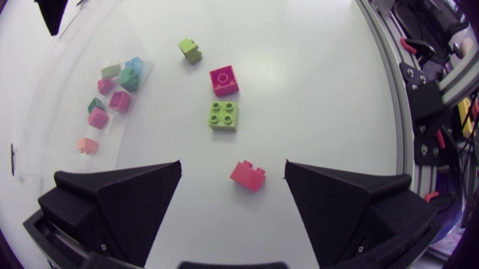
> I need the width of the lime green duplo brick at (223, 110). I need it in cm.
3.3 cm.
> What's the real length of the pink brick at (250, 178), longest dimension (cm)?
3.2 cm.
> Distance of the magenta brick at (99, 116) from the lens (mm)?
186 mm.
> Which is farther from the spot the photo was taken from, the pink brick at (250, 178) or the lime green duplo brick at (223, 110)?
The lime green duplo brick.
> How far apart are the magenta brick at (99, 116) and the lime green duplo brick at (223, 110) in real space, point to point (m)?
0.179 m.
